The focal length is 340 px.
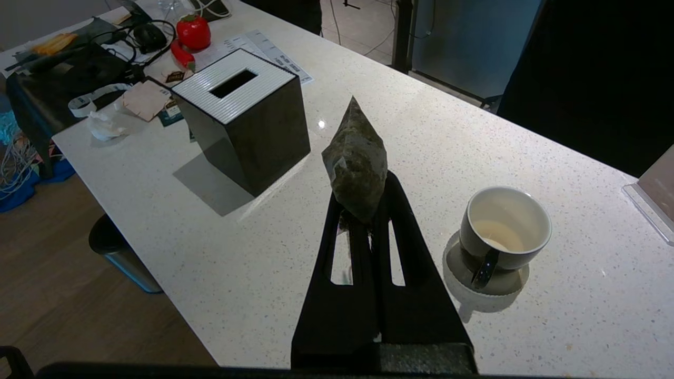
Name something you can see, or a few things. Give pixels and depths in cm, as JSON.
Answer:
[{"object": "tea bag", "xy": [355, 163], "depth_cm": 9.4}]

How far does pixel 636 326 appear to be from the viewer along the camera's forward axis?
0.377 meters

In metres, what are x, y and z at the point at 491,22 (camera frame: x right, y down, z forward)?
(0.651, -0.721, 1.446)

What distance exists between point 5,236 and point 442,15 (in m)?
2.366

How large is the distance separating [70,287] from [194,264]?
1.383m

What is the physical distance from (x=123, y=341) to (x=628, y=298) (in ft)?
4.974

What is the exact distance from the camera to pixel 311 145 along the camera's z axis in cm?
61.1

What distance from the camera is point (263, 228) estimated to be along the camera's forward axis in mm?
505

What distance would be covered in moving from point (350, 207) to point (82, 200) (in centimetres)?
211.3

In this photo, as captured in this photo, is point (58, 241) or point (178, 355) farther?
point (58, 241)

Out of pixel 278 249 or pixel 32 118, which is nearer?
pixel 278 249

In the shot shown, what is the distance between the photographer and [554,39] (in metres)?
0.624

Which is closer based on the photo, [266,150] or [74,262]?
[266,150]

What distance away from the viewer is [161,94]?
731 mm

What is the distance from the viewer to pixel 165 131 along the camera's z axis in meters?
0.662

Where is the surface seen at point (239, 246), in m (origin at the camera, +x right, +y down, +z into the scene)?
(-0.144, 0.081, 0.489)

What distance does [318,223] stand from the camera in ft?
1.650

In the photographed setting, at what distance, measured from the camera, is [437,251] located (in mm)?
461
